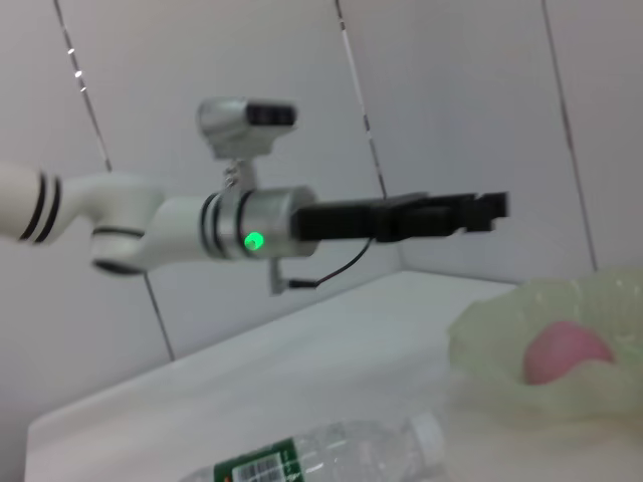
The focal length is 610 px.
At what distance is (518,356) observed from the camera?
53.8 cm

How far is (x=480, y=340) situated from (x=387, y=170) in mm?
485

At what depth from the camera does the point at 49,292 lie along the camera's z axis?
0.840 meters

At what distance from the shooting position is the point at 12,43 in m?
0.795

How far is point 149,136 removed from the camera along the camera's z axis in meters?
0.867

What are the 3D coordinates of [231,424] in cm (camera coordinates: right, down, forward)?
(-9.7, 18.3, 61.3)

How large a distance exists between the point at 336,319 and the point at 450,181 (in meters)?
0.252

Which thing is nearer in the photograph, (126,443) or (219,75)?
(126,443)

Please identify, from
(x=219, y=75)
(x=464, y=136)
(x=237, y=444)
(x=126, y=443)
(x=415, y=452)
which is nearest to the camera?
(x=415, y=452)

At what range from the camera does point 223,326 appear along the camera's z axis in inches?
36.72

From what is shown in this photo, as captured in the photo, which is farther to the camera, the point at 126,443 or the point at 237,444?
the point at 126,443

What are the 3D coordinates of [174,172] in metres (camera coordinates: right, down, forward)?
(-0.223, -0.102, 0.884)

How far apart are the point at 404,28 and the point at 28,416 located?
73.4cm

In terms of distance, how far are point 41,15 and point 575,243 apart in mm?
726

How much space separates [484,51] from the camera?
70.5 cm

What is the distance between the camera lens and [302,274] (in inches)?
38.38

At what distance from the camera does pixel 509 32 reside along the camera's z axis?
66.4 centimetres

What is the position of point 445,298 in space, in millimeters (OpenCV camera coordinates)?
(158, 76, 821)

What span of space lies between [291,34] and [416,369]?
1.843ft

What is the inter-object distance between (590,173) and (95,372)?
2.274ft

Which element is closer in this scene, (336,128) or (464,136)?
(464,136)

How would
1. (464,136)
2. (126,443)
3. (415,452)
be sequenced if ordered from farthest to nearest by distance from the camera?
(464,136) > (126,443) > (415,452)

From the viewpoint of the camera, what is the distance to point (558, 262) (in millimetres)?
714
